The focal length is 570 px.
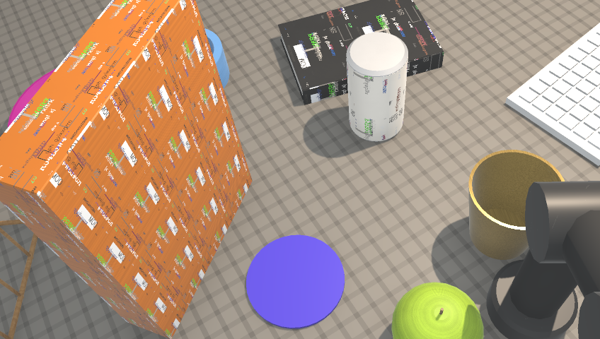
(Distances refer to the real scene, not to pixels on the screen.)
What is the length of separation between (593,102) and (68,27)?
740mm

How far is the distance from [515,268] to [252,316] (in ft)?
0.87

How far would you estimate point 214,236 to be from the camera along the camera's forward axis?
61.8 centimetres

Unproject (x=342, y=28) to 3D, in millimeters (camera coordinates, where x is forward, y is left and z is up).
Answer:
(771, -57, 190)

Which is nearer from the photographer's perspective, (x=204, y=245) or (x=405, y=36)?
(x=204, y=245)

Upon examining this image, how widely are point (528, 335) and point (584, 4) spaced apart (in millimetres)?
501

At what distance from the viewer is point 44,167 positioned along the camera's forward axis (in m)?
0.36

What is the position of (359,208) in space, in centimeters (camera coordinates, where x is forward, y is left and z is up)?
(64.6, -6.7, -4.4)

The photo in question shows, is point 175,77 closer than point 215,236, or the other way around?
point 175,77

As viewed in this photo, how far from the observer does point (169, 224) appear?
515 mm

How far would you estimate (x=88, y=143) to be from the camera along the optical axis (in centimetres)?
38.0

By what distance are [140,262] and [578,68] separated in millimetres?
564

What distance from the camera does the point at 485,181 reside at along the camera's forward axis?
583mm

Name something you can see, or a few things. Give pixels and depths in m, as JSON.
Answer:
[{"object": "coaster", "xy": [295, 282], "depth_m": 0.600}, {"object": "book", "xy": [335, 32], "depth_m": 0.769}, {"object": "can", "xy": [376, 85], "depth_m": 0.608}, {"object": "cup", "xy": [504, 200], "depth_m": 0.612}]

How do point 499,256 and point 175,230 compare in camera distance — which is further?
point 499,256

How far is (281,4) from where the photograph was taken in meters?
0.85

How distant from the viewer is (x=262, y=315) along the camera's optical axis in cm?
58.3

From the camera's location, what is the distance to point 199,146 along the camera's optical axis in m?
0.53
